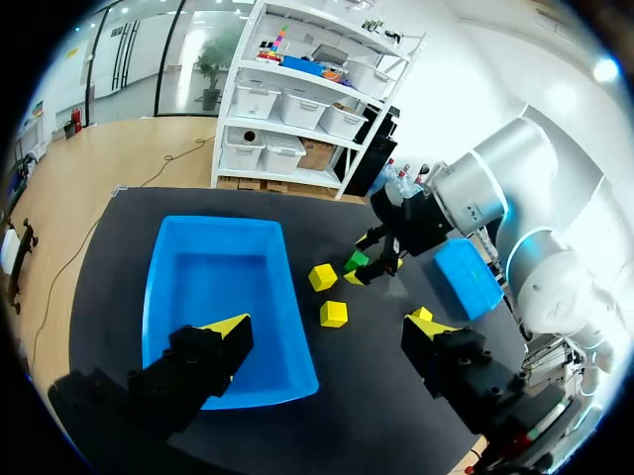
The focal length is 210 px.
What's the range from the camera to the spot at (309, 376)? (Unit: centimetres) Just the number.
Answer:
17.4
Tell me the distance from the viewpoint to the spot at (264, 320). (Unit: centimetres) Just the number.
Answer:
25.9
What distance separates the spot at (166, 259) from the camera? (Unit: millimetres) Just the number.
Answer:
216
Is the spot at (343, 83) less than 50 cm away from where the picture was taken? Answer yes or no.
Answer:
No
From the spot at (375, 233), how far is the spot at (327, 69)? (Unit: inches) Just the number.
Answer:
54.6
